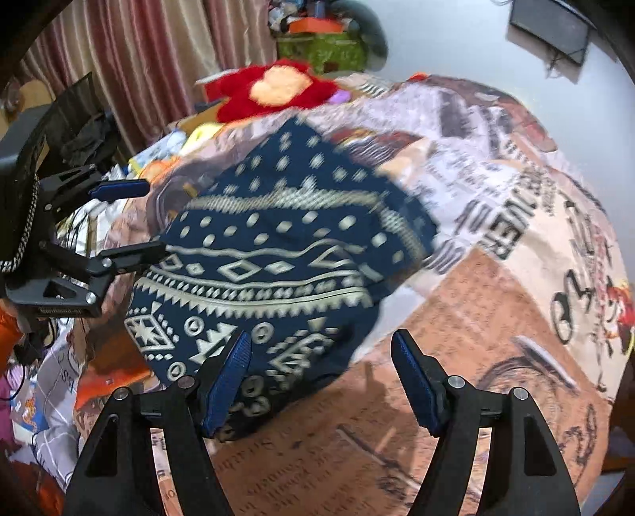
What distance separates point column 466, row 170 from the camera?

Roughly 10.6in.

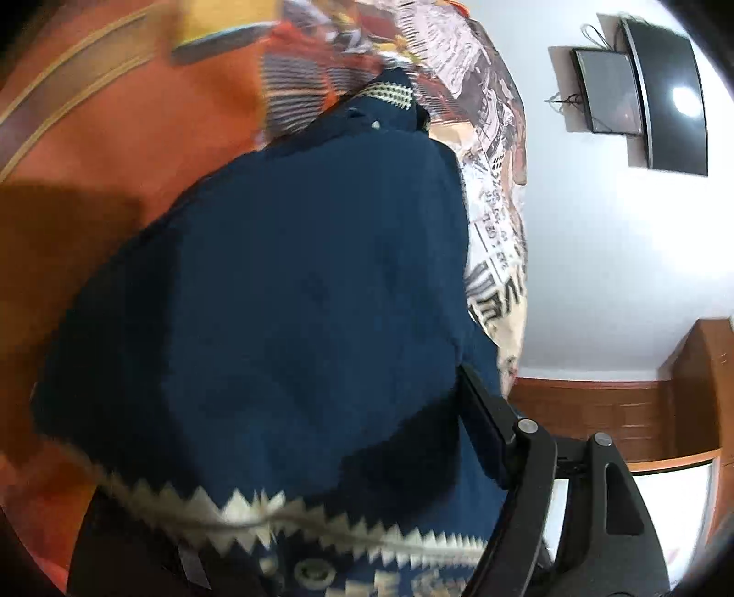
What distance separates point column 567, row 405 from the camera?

Roughly 68.0in.

